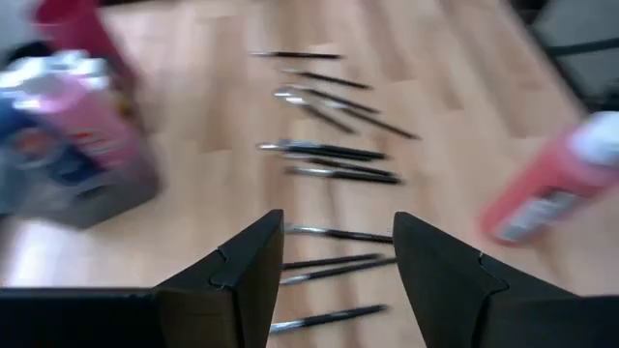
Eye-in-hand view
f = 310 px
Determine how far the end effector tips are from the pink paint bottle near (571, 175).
about 7.5 in

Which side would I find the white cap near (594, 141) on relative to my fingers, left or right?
right

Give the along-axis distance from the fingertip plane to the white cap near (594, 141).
about 3.7 in

